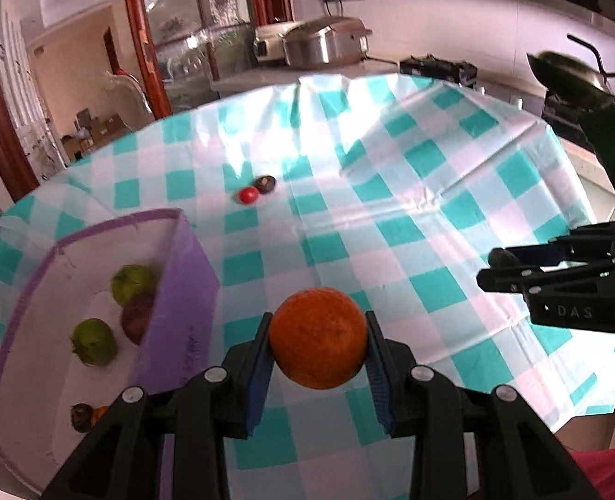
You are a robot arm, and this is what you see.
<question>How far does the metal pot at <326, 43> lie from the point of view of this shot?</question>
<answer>840 mm</answer>
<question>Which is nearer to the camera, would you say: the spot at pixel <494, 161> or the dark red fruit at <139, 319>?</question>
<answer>the dark red fruit at <139, 319></answer>
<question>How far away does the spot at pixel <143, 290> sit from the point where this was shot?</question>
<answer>309 mm</answer>
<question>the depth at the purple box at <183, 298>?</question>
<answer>252 mm</answer>
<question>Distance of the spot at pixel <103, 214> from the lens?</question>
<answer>416 mm</answer>
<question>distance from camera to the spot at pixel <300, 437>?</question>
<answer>217 mm</answer>
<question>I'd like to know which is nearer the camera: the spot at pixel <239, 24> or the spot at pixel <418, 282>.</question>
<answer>the spot at pixel <418, 282></answer>
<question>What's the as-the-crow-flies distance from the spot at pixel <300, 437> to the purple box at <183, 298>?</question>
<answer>168 mm</answer>
